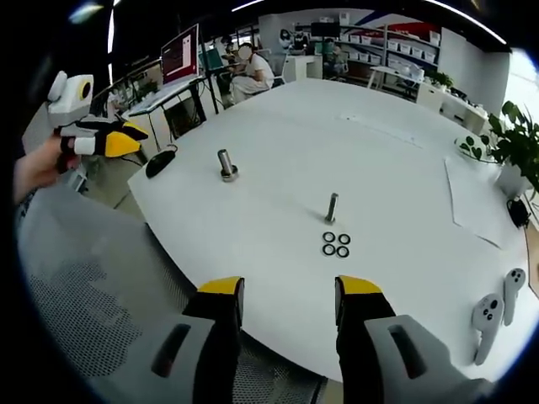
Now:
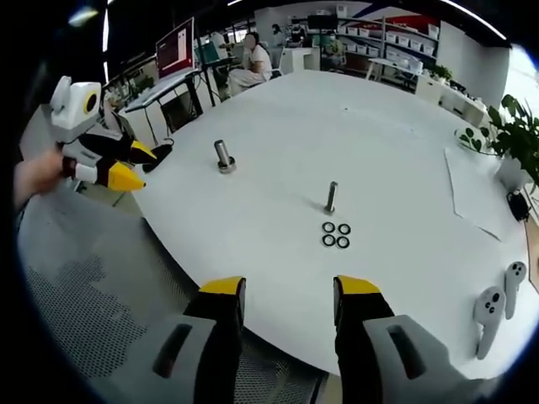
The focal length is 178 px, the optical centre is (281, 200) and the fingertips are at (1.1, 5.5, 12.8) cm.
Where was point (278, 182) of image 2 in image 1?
[280, 191]
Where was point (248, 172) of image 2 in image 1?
[250, 180]
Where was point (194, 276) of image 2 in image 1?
[195, 280]
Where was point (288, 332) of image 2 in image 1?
[287, 337]
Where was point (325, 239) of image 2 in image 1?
[326, 249]
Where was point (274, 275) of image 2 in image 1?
[274, 282]
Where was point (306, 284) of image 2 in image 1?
[305, 291]
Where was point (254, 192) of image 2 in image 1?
[256, 201]
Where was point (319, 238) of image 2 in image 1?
[319, 248]
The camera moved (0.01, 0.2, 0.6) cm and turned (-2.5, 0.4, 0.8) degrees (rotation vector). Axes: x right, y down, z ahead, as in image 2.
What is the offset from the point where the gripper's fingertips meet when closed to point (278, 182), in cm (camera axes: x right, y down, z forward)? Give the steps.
Match in image 1: (280, 191)
Lens distortion: small
Corrected for the turn = (280, 191) rotated by (2.5, -0.4, -0.8) degrees = (279, 183)
Shift in x = 279 - 278 = 1 px, too small to triangulate
Depth ≈ 31.6 cm
Right of the camera = (x - centre x) × depth / focal length = (278 - 281) × 31.6 / 178 = -0.5 cm
Down from the camera = (y - centre y) × depth / focal length = (182 - 200) × 31.6 / 178 = -3.2 cm
Offset = (right, down, depth) - fingertips = (-0.5, -3.2, 31.6) - (1.1, 5.5, 12.8) = (-1.6, -8.7, 18.8) cm
Is that point where the fingertips would close? no
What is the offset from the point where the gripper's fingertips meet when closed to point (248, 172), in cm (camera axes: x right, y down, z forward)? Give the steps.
Match in image 1: (250, 180)
Lens distortion: small
Corrected for the turn = (250, 180) rotated by (2.5, -0.4, -0.8) degrees = (248, 173)
Shift in y = 173 - 172 = 1 px, too small to triangulate
Depth ≈ 34.1 cm
Right of the camera ≈ -6.6 cm
Down from the camera ≈ -5.5 cm
Offset = (right, down, depth) - fingertips = (-6.6, -5.5, 34.1) - (1.1, 5.5, 12.8) = (-7.7, -11.0, 21.3) cm
Is that point where the fingertips would close? no
